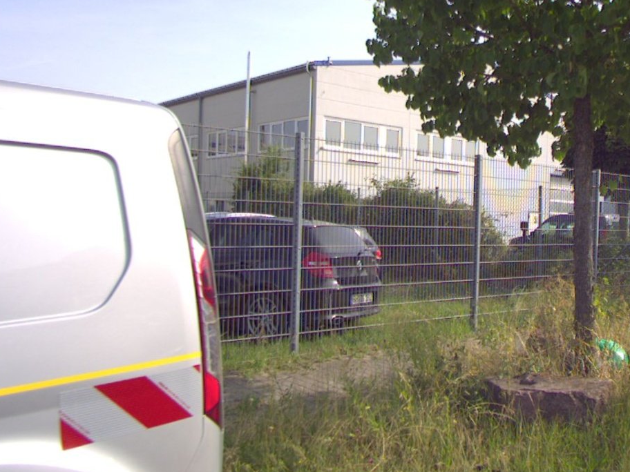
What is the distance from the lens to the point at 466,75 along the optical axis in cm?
495

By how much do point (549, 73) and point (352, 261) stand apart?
11.6 ft

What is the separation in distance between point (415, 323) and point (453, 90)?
4.60 m

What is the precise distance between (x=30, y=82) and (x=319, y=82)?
997 inches

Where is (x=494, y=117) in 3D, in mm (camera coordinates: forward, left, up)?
(4713, -1269, 804)

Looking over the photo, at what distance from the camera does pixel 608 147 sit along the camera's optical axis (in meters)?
13.0

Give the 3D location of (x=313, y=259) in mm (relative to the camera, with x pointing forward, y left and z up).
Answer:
(6678, -10, -225)

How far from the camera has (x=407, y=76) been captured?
511 centimetres

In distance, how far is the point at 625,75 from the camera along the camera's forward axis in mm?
4166

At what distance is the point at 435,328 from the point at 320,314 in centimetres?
178

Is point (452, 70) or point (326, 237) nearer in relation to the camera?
point (452, 70)

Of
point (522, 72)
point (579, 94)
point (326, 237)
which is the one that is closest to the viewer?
point (522, 72)

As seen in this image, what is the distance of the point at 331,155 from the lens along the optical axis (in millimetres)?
27327

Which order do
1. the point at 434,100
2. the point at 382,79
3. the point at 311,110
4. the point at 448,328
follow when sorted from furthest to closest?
the point at 311,110 → the point at 448,328 → the point at 382,79 → the point at 434,100

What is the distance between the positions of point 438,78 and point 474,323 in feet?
12.3

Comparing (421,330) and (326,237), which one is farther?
(421,330)

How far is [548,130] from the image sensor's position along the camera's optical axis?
549 cm

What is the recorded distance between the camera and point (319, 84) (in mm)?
26864

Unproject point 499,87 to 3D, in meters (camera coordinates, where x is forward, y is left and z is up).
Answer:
(4.39, -1.22, 0.94)

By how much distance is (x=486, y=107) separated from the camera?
4702 mm

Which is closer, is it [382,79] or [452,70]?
[452,70]

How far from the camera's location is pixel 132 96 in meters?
2.23

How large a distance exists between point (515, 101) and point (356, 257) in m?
2.64
